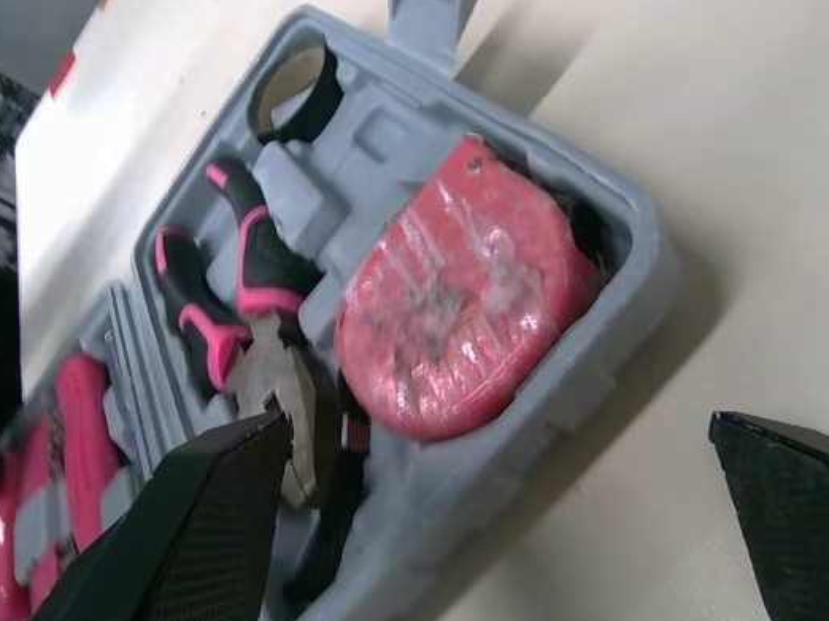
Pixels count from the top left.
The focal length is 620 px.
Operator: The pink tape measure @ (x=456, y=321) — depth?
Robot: The z-distance from the camera to the pink tape measure @ (x=456, y=321) is 12.1 cm.
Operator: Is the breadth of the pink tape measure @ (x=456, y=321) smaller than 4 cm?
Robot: no
